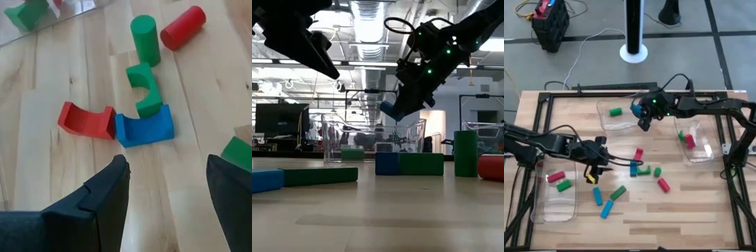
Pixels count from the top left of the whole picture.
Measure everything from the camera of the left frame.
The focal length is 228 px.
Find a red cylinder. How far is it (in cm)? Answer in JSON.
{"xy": [183, 28], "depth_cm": 29.7}
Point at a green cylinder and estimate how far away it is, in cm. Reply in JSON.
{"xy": [145, 38], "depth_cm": 26.1}
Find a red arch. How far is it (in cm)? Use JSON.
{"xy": [87, 120], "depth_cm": 27.5}
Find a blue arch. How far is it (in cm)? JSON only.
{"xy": [144, 126], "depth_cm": 26.1}
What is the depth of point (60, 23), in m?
0.368
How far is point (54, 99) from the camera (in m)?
0.308
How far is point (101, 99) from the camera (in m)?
0.298
